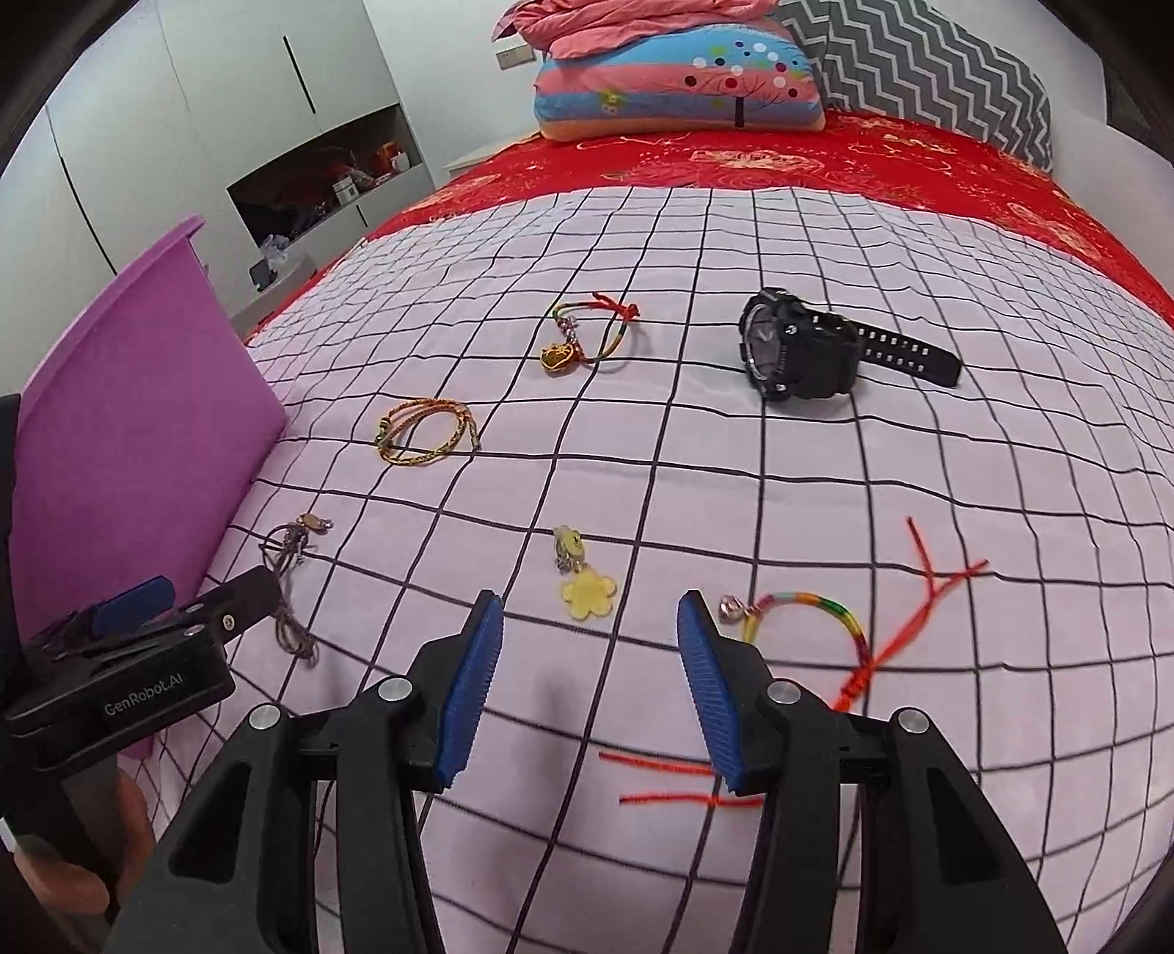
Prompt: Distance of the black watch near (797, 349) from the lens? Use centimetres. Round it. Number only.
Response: 18

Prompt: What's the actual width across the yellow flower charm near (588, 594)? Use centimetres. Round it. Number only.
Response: 2

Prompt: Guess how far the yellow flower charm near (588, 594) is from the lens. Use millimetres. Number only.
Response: 169

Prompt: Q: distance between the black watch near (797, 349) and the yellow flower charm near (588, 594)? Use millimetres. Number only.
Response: 139

